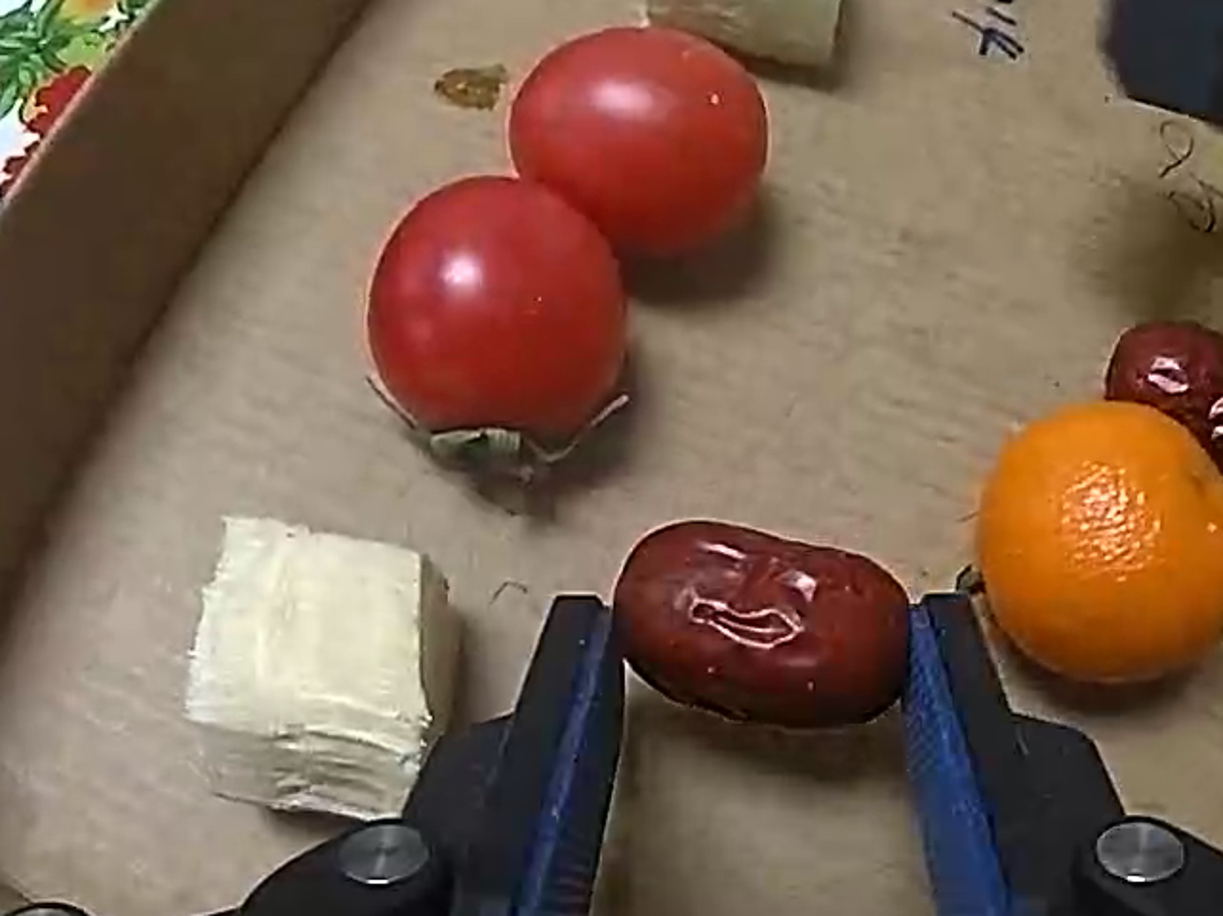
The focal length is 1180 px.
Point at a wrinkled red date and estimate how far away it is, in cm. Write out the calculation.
Pixel: (736, 621)
Opposite edges: (738, 716), (783, 539)
Span in pixels = √((783 − 738)² + (716 − 539)²) = 183 px
Real span ≈ 1.9 cm
Distance from the camera = focal length × real span / span in pixels = 1180 × 1.9 / 183 = 12.3 cm
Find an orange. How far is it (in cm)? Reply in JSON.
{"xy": [1105, 526], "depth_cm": 13.0}
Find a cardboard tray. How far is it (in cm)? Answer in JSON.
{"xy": [143, 362], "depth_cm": 14.7}
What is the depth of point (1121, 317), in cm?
18.4
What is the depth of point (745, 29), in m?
0.185
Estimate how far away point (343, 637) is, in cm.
11.1
